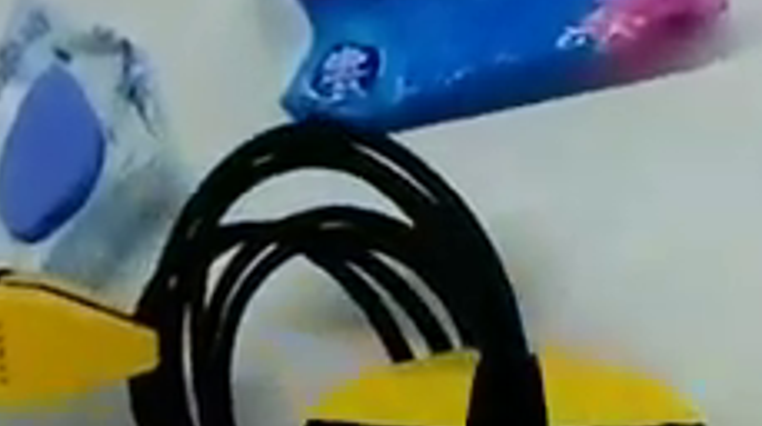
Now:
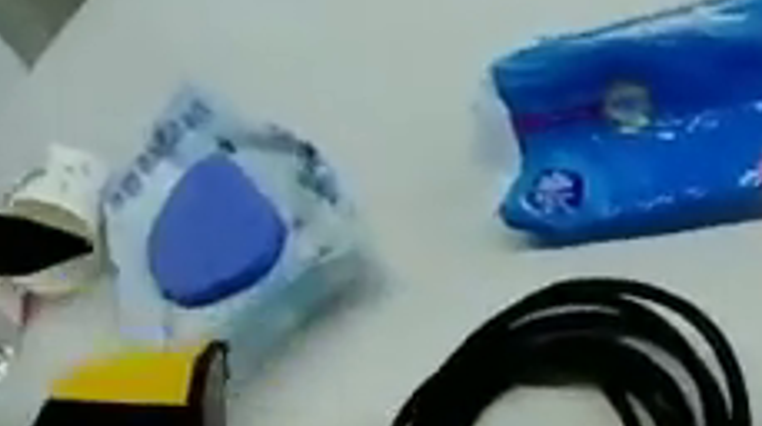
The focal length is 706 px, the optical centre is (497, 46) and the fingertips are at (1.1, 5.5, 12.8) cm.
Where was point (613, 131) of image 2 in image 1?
out of view
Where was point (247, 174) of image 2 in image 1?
[80, 85]
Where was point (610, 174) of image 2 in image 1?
[409, 43]
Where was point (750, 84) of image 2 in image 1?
out of view
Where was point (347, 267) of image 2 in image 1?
[147, 183]
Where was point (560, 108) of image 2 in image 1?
out of view
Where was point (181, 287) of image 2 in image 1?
[21, 223]
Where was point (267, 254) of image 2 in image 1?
[89, 175]
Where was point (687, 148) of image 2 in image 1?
out of view
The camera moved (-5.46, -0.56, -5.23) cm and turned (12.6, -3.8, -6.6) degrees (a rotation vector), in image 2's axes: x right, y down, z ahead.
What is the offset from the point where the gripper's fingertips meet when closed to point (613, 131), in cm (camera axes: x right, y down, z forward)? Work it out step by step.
Same point in image 1: out of view, so can't triangulate
Depth by eye ~ 26.0 cm
Right of the camera = (x - centre x) * depth / focal length = (613 - 497) * 26.0 / 706 = 4.3 cm
Down from the camera = (y - centre y) * depth / focal length = (131 - 46) * 26.0 / 706 = 3.1 cm
From the fingertips = (right, down, depth) - fingertips = (4.3, 3.1, 26.0) - (1.1, 5.5, 12.8) = (3.2, -2.4, 13.2) cm
Between the fingers? no
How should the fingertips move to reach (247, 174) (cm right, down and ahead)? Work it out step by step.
Same point in image 1: (80, 85)
Lens distortion: too large to triangulate
Depth by eye ~ 35.1 cm
Right of the camera ~ -13.1 cm
Down from the camera ~ 6.7 cm
From the fingertips = (right, down, depth) - fingertips = (-13.1, 6.7, 35.1) - (1.1, 5.5, 12.8) = (-14.2, 1.2, 22.3) cm
Between the fingers? no
